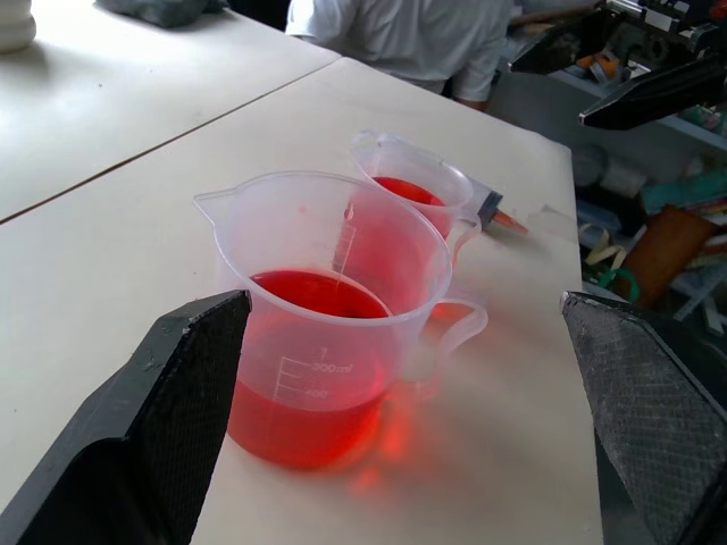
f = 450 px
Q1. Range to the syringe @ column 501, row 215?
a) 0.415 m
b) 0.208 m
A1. a

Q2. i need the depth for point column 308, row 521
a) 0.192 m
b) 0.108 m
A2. a

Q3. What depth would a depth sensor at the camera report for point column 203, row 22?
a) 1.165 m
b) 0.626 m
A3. b

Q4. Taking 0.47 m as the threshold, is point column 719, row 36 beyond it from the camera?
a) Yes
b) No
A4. b

